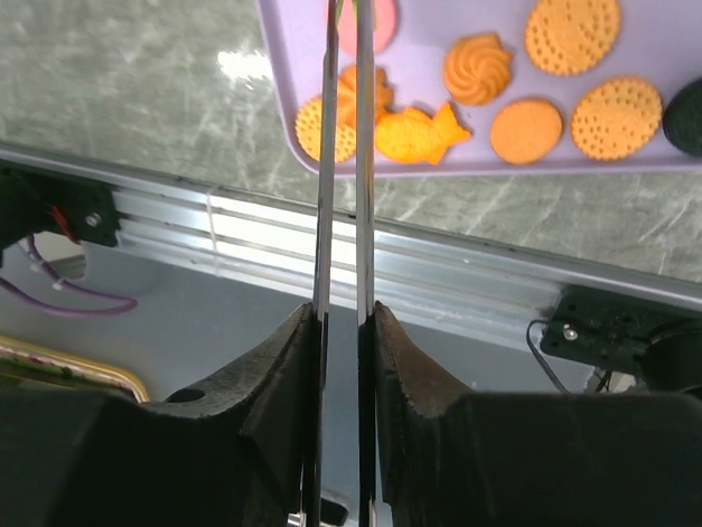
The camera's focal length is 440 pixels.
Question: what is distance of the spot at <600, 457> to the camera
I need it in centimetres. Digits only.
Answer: 3.0

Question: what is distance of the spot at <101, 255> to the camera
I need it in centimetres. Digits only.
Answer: 47.1

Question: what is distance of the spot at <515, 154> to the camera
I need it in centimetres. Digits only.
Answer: 28.4

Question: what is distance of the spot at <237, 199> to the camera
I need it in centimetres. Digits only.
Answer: 38.0

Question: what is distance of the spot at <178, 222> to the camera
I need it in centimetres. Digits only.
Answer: 41.3

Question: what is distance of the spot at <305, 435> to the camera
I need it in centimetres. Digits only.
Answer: 12.2

